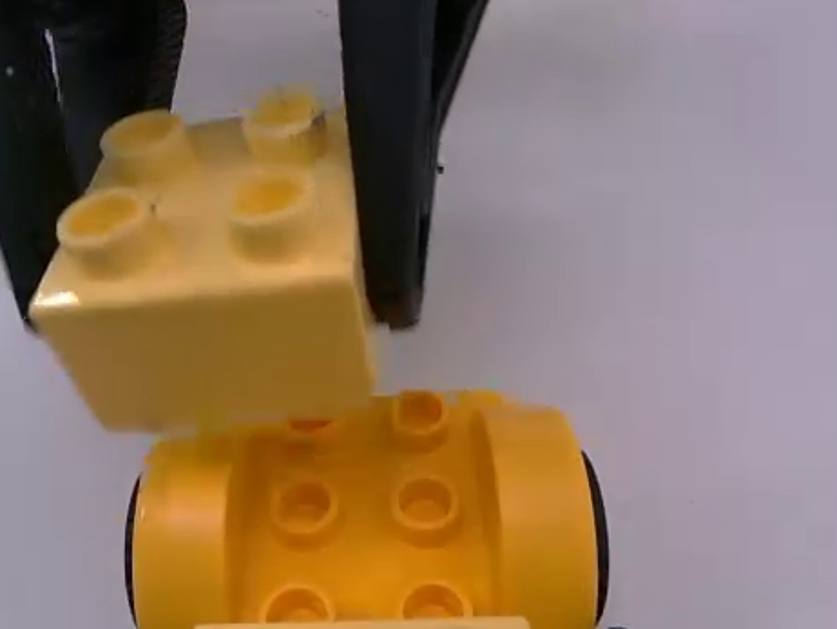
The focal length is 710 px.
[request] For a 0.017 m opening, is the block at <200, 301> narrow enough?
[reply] no
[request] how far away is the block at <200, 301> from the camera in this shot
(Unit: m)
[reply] 0.071 m
